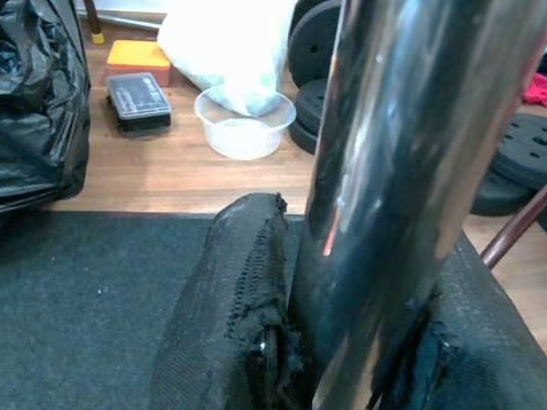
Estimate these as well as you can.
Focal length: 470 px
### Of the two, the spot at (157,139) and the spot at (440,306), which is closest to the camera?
The spot at (440,306).

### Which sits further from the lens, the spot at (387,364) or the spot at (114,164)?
The spot at (114,164).

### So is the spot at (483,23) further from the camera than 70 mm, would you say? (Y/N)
N.

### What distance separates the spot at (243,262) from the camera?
67 mm.

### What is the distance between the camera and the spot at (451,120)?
63 mm.

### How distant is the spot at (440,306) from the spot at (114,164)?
734 mm.

